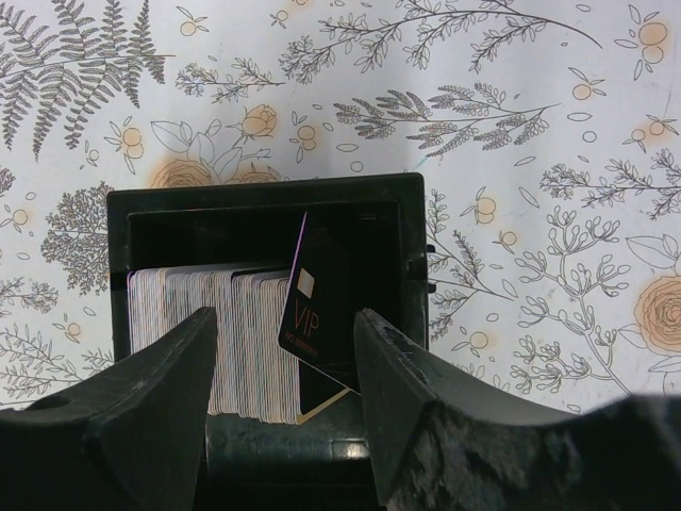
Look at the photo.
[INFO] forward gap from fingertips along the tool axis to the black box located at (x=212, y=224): 48 mm
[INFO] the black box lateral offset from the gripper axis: left by 29 mm
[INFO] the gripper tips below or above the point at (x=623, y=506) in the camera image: above
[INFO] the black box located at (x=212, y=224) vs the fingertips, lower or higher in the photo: higher
